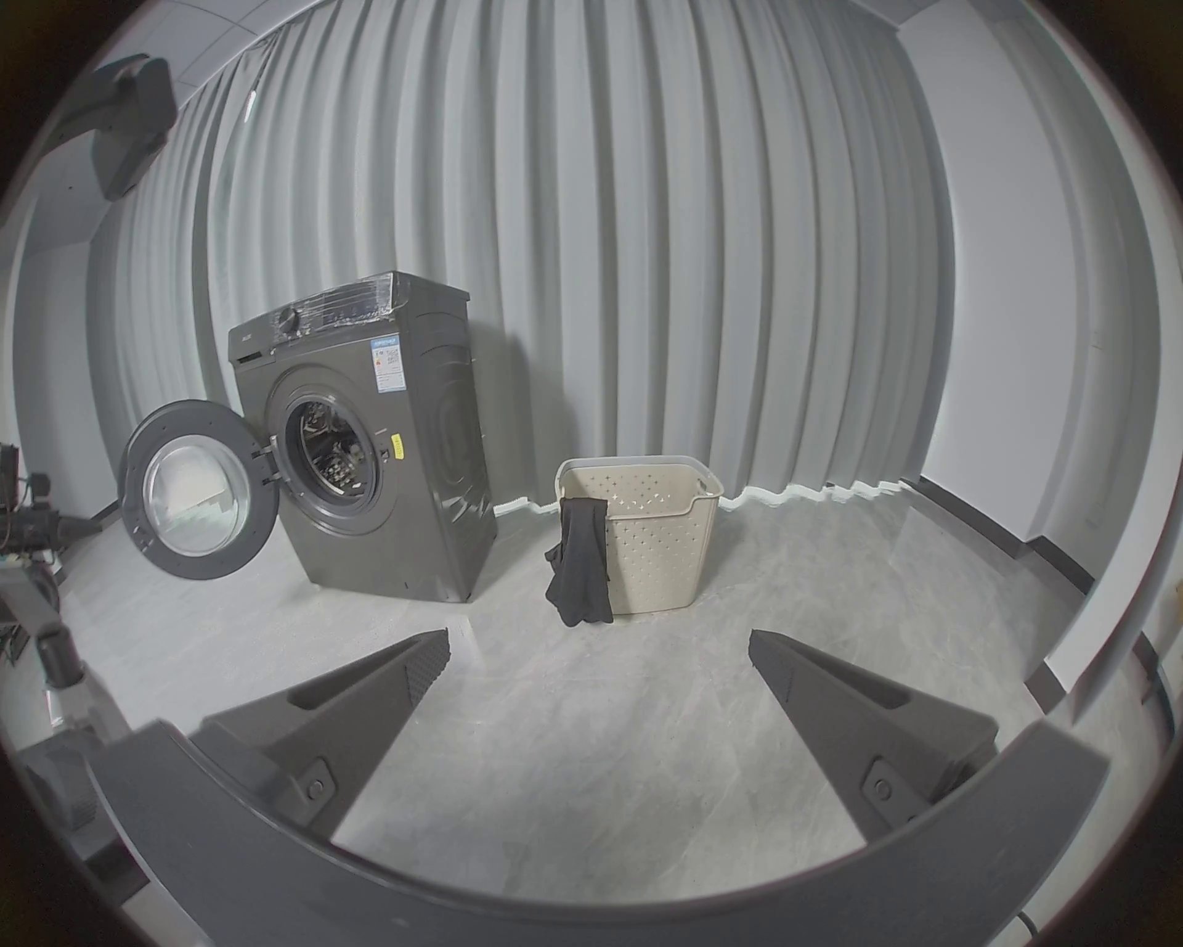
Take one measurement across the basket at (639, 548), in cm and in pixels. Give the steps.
Actual size: about 42.1 cm
Edges: (637, 456), (642, 612)
Size in the image = sqrt((642 - 637)^2 + (612 - 456)^2) = 156 px
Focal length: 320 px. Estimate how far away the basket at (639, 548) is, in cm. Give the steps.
Depth = focal length * actual size / size in the image = 320 * 42.1 / 156 = 86.4 cm
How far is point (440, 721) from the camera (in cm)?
51.8
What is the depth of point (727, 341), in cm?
110.3
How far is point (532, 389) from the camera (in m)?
1.102
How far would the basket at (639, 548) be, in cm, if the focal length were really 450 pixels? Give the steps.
Depth = focal length * actual size / size in the image = 450 * 42.1 / 156 = 121.4 cm
